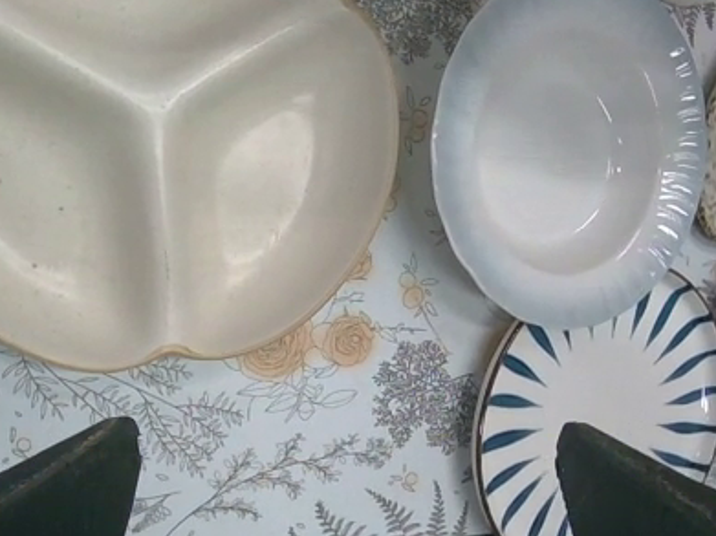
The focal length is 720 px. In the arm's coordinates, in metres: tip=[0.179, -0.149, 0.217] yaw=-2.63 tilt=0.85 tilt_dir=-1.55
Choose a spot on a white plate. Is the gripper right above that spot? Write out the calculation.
White plate: pixel (114, 121)
Spot straight below the gripper: (160, 339)
Gap right in the picture ≈ -0.014 m
Gap up in the picture ≈ 0.085 m
Picture right, in the arm's axes = (cos(yaw), sin(yaw)) = (cos(-2.63), sin(-2.63)) = (-0.872, -0.490)
Picture up, in the arm's axes = (-sin(yaw), cos(yaw)) = (0.490, -0.872)
Move = gap right × picture right + gap up × picture up = -0.014 × (-0.872, -0.490) + 0.085 × (0.490, -0.872) = (0.054, -0.067) m
Target = tip + move = (0.179, -0.149) + (0.054, -0.067) = (0.233, -0.216) m
Distance to move = √(0.054² + (-0.067)²) = 0.086 m
Lined up (within 0.02 m)? 0.086 ≥ 0.02, so no
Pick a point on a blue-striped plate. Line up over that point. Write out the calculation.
Blue-striped plate: pixel (643, 374)
Spot straight below the gripper: (160, 339)
Gap right in the picture ≈ 0.310 m
Gap up in the picture ≈ -0.043 m
Picture right, in the arm's axes = (cos(yaw), sin(yaw)) = (cos(-2.63), sin(-2.63)) = (-0.872, -0.490)
Picture up, in the arm's axes = (-sin(yaw), cos(yaw)) = (0.490, -0.872)
Move = gap right × picture right + gap up × picture up = 0.310 × (-0.872, -0.490) + (-0.043) × (0.490, -0.872) = (-0.291, -0.114) m
Target = tip + move = (0.179, -0.149) + (-0.291, -0.114) = (-0.112, -0.263) m
Distance to move = √((-0.291)² + (-0.114)²) = 0.313 m
Already lined up (within 0.02 m)? 0.313 ≥ 0.02, so no
